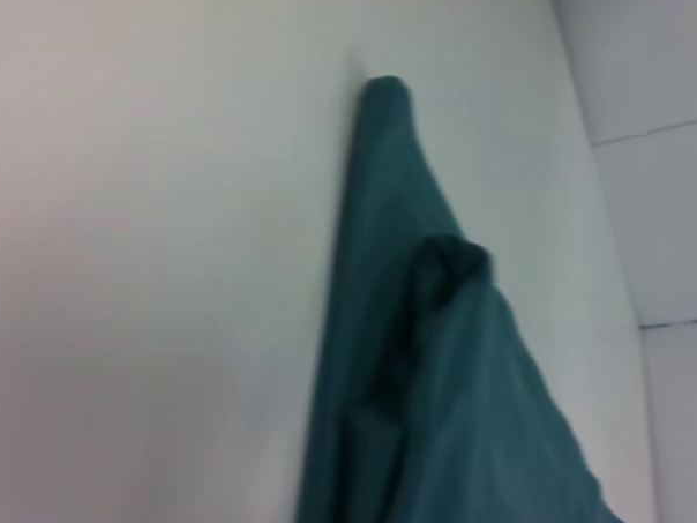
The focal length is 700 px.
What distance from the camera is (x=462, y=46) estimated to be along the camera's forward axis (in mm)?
430

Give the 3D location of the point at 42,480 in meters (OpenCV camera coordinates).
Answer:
(-0.050, 0.036, 0.116)

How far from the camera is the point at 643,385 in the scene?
43.38 inches

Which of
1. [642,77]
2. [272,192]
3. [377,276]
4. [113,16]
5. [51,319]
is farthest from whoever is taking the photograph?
[642,77]

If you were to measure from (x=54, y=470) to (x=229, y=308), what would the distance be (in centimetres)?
6.0

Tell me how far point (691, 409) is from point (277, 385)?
3.417 ft

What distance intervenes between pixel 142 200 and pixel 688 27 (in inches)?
35.20

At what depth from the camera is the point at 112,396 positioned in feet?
0.434

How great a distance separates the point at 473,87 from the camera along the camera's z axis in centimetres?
43.7

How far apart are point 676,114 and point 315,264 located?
881 millimetres

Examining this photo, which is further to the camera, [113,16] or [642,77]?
[642,77]

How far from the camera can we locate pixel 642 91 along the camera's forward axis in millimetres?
940

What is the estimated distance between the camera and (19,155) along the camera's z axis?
0.406 feet

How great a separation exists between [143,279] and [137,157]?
0.027 metres

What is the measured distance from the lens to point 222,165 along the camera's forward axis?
0.178 meters

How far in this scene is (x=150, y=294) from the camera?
14.6 cm

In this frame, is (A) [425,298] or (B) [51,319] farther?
(A) [425,298]

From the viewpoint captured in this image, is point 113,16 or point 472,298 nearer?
point 113,16

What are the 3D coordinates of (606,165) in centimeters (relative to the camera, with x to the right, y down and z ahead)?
(37.3, -13.9, 102.8)

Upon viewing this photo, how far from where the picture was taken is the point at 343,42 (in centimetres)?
26.4

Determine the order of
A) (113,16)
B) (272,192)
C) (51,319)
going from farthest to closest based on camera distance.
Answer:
(272,192)
(113,16)
(51,319)

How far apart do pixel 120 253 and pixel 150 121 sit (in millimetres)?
33

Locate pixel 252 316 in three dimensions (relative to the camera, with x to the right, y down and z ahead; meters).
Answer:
(-0.024, 0.014, 0.178)
